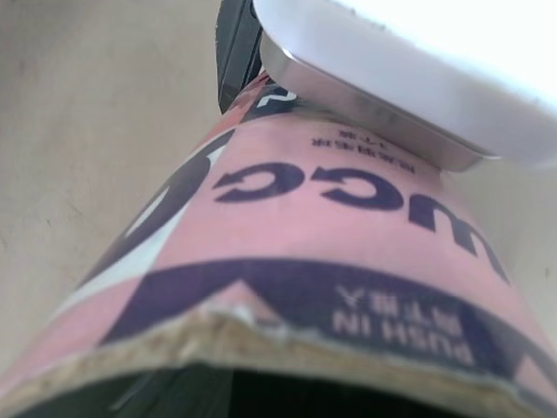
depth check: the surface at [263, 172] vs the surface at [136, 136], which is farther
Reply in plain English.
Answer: I think the surface at [136, 136].
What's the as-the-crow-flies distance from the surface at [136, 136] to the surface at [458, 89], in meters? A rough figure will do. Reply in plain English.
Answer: Roughly 0.14 m in a straight line.
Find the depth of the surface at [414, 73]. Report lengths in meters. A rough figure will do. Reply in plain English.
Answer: Roughly 0.06 m from the viewpoint.
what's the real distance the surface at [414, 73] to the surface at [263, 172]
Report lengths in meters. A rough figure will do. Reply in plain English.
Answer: 0.03 m or so.
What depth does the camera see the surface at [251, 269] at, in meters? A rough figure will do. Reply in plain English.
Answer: Looks like 0.05 m.
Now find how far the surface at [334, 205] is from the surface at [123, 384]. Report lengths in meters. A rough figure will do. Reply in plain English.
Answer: Roughly 0.04 m.
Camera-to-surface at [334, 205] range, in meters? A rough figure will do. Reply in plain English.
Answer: Around 0.06 m.
